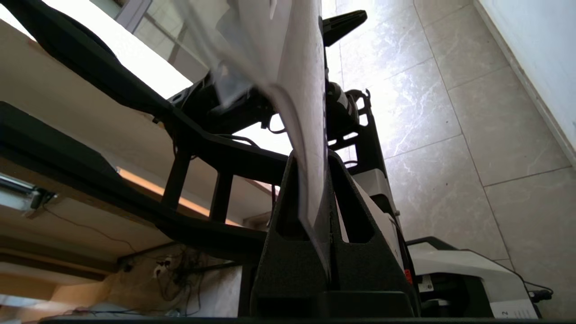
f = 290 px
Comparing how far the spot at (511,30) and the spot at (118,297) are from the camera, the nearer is the spot at (511,30).
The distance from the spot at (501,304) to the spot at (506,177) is 1.8 ft.
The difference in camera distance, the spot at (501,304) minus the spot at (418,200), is -1.8 ft.
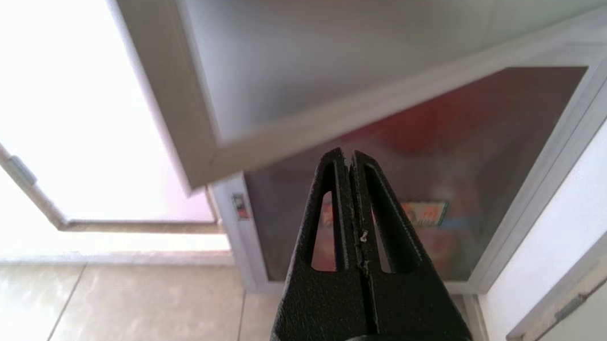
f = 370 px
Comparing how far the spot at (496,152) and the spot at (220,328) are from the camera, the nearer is the spot at (496,152).
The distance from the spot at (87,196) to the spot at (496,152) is 3.7 ft.
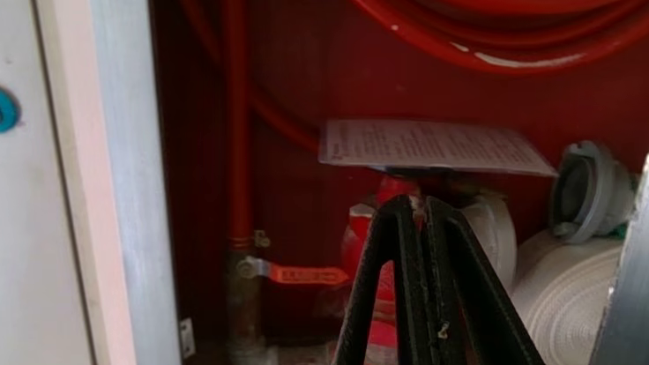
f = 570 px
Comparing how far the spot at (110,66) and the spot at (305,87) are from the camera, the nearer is the spot at (110,66).
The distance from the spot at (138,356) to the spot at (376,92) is 1.1 ft.
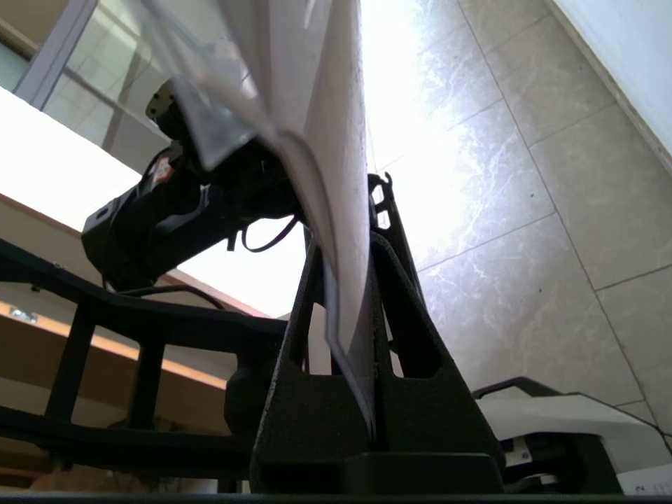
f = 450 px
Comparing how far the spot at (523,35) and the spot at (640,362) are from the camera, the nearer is the spot at (640,362).
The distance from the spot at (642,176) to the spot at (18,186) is 5.5 ft.
